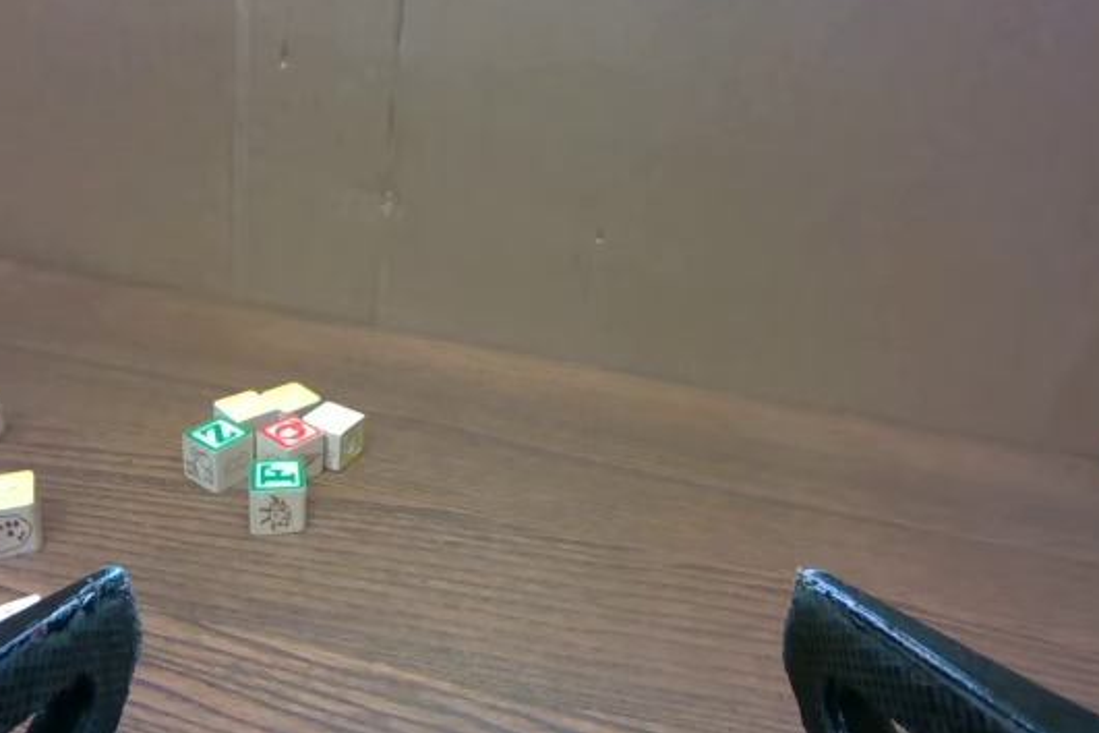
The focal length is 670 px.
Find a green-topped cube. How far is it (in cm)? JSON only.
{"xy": [218, 442], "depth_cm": 40.2}
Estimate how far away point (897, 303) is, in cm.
59.1
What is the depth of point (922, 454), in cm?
57.9
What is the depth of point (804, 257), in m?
0.589
